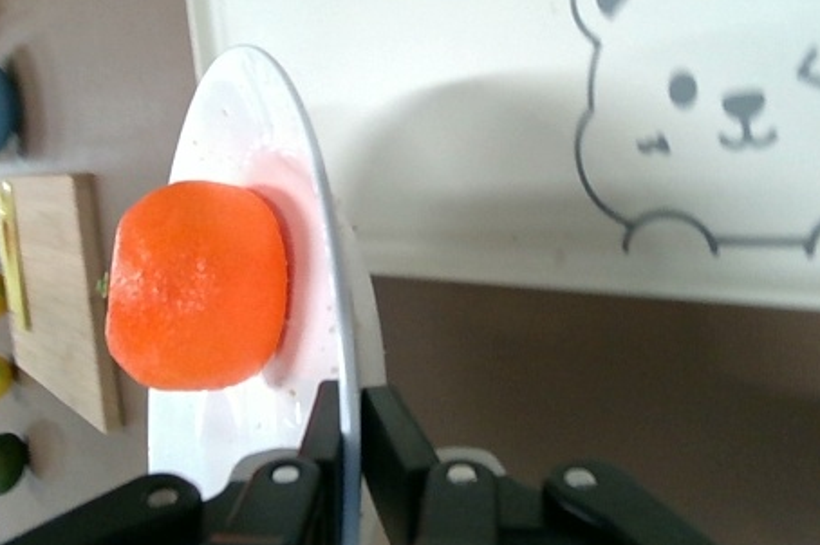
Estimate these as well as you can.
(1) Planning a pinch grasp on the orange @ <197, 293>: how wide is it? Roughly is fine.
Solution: I'd say 6 centimetres.
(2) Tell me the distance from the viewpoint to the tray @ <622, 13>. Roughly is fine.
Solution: That's 22 centimetres.
